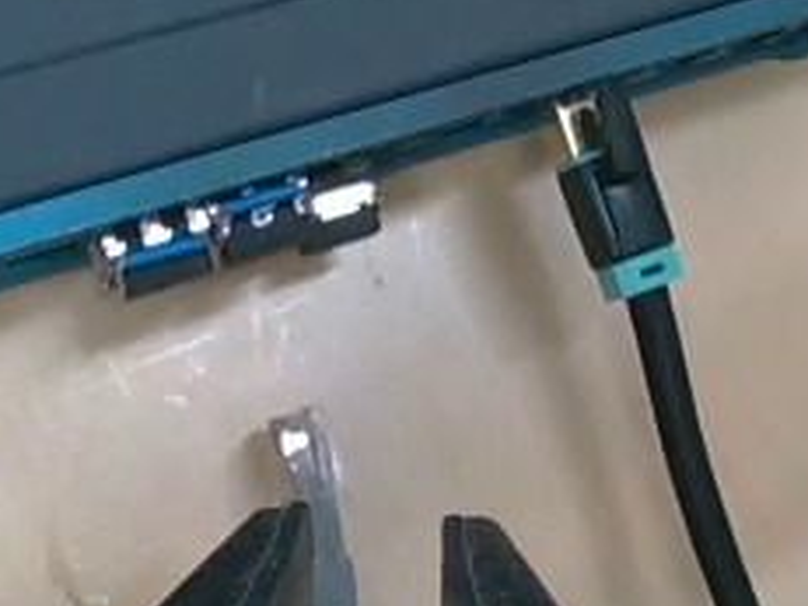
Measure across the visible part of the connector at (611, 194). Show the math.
True size: about 1.4 cm
Endpoints: (568, 209), (655, 181)
Size in pixels = sqrt((655 - 568)^2 + (209 - 181)^2) = 91 px
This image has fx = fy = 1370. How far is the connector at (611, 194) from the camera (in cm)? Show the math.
Distance = focal length * true size / size in pixels = 1370 * 1.4 / 91 = 21.1 cm
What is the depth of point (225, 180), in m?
0.17
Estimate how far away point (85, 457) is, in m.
0.20
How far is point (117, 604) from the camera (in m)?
0.20
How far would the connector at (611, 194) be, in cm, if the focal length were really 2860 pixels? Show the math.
Distance = focal length * true size / size in pixels = 2860 * 1.4 / 91 = 44.0 cm
